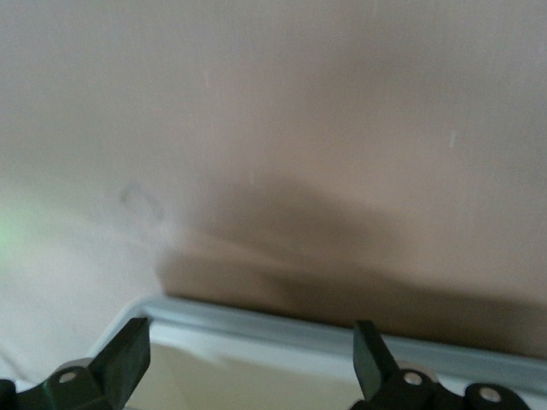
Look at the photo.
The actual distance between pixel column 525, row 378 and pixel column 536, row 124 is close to 112 mm.
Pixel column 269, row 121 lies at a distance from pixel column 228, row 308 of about 127 mm.
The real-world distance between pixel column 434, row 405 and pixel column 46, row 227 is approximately 242 mm.
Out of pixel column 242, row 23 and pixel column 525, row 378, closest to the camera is pixel column 242, row 23.
